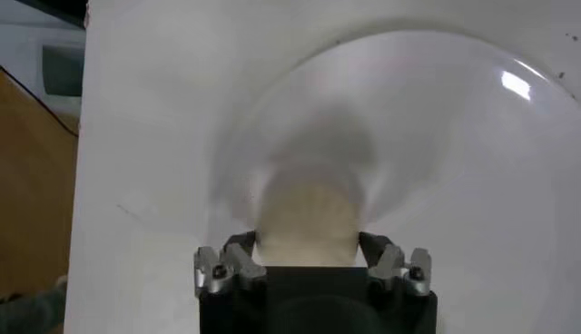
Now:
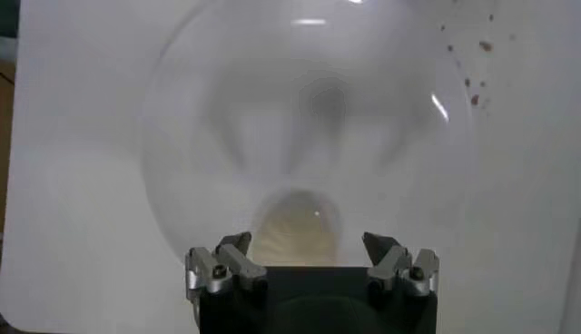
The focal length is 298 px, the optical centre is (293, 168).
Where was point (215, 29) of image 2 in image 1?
[286, 104]
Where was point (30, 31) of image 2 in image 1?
[92, 119]
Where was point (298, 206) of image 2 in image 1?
hidden
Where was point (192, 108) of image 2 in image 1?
[261, 194]
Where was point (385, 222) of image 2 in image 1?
[499, 321]
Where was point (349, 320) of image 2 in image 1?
on the gripper
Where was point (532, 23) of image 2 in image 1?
out of view
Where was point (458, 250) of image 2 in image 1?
out of view
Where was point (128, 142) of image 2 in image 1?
[190, 231]
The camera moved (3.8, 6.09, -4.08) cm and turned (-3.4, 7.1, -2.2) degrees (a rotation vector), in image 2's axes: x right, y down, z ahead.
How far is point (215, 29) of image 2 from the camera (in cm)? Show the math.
Same point in image 1: (286, 104)
Lens distortion: small
With the camera's turn undone = (286, 104) rotated by (3.4, -7.1, 2.2) degrees = (251, 84)
Parallax in y = 84 - 29 = 55 px
Pixels from centre = 84 - 168 = -84 px
Depth = (focal length · move down - pixels from centre · move ahead) / parallax = (298 · 6.09 - (-84) · (-4.08)) / 55 = (1814.82 - 342.72) / 55 = 1472.1 / 55 = 26.8 cm
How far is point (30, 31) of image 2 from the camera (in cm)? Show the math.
Same point in image 1: (92, 119)
Lens distortion: small
With the camera's turn undone = (92, 119) rotated by (3.4, -7.1, 2.2) degrees = (32, 85)
Parallax in y = 85 - 31 = 54 px
Pixels from centre = 85 - 168 = -83 px
Depth = (focal length · move down - pixels from centre · move ahead) / parallax = (298 · 6.09 - (-83) · (-4.08)) / 54 = (1814.82 - 338.64) / 54 = 1476.18 / 54 = 27.3 cm
